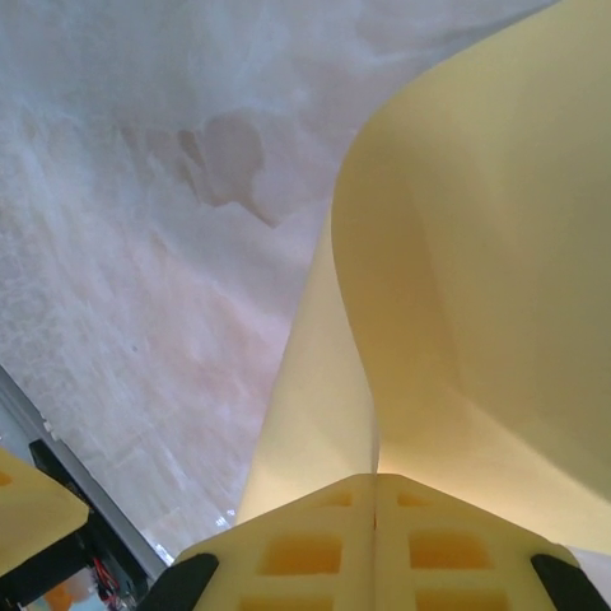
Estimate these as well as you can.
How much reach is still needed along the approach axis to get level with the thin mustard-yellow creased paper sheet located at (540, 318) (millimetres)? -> 9
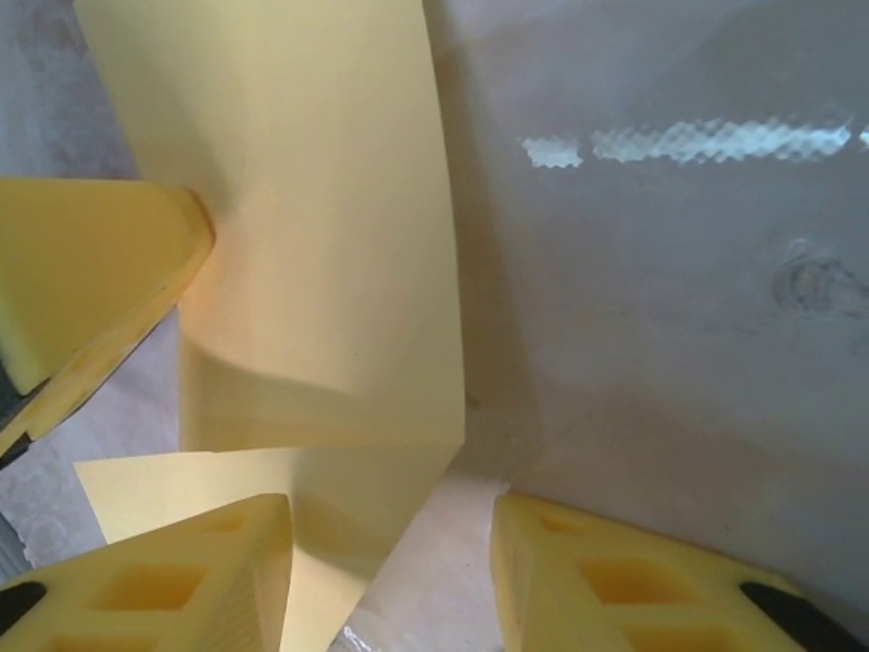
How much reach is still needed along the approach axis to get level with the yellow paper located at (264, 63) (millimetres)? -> 38
